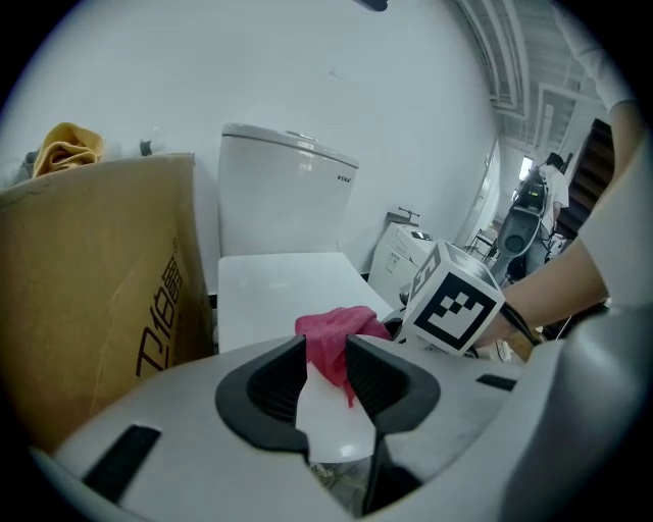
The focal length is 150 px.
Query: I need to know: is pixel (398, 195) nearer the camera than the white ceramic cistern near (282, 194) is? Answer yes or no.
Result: no
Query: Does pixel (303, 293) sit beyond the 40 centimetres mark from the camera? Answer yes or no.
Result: no
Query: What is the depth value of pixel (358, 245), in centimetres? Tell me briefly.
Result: Pixel (358, 245) lies at roughly 92.7 centimetres from the camera.
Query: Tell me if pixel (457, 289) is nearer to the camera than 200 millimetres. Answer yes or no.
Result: yes
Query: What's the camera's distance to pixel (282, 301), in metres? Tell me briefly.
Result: Looking through the camera, pixel (282, 301) is about 0.287 metres away.
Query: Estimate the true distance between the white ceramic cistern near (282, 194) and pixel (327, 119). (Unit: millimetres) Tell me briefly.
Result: Straight-line distance, the white ceramic cistern near (282, 194) to pixel (327, 119): 398 millimetres.
